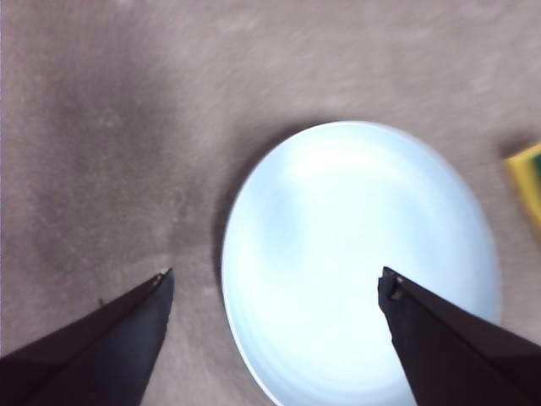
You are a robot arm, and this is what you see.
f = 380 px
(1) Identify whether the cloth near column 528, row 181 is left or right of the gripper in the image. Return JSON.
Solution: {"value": "right"}
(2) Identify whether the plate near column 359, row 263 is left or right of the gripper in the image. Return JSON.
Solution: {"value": "right"}
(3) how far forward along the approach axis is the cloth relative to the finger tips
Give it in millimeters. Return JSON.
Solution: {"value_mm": 210}
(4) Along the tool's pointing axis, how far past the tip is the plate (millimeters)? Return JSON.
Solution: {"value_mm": 139}
